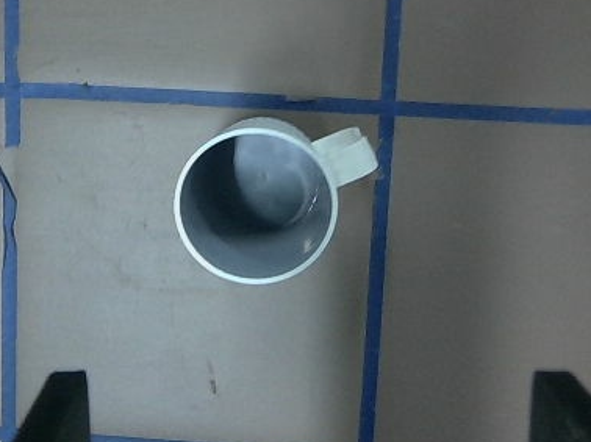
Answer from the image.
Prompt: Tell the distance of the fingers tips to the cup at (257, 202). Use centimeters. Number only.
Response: 25.1

